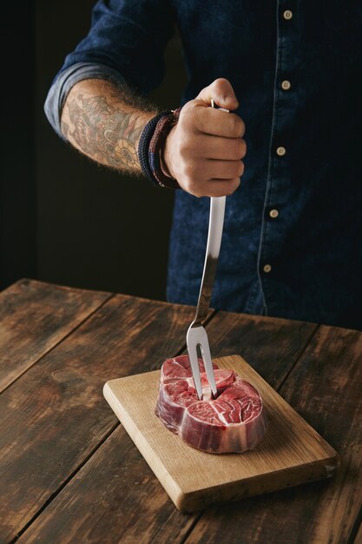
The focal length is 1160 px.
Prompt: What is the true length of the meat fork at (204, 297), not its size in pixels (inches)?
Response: 11.0 inches

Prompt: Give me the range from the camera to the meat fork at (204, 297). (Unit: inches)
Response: 44.9 inches

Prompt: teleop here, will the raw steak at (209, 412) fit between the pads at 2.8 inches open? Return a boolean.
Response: false

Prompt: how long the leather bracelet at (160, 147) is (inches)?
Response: 3.0 inches

